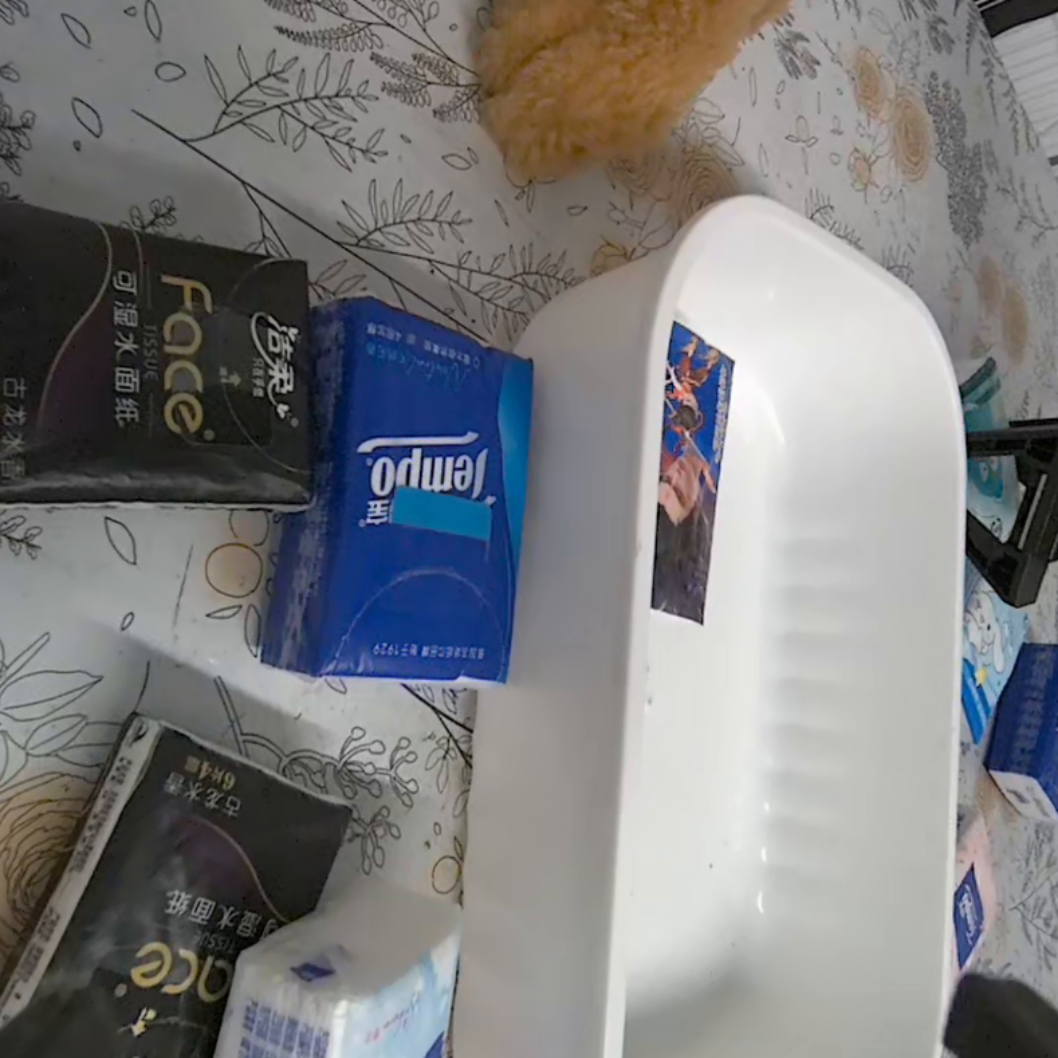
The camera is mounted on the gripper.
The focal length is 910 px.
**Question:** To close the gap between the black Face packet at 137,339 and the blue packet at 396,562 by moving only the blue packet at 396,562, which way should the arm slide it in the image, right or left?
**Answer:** left

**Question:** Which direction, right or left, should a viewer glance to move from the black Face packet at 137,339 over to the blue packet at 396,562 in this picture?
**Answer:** right

